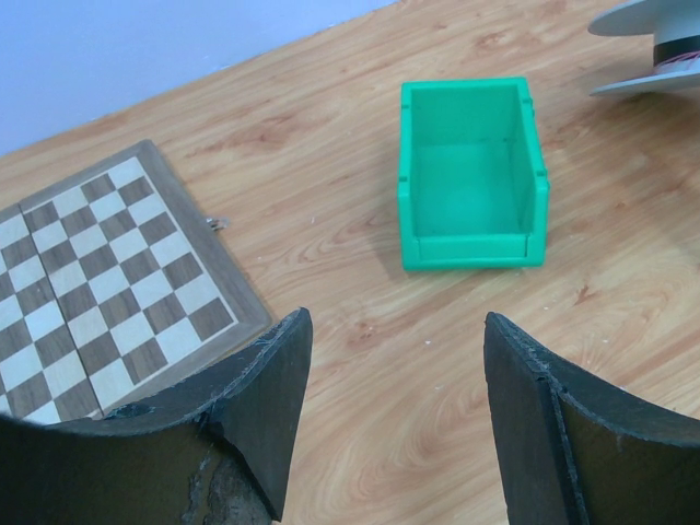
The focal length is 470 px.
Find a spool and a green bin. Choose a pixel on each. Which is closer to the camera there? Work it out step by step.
Spool: pixel (690, 24), depth ≈ 40.8 cm
Green bin: pixel (475, 186), depth ≈ 48.4 cm
Compare the depths: 40.8 < 48.4
Closer: spool
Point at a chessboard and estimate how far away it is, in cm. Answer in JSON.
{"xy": [94, 301], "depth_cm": 41.5}
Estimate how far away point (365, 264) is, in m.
0.446
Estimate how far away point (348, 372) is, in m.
0.393
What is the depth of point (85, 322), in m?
0.405
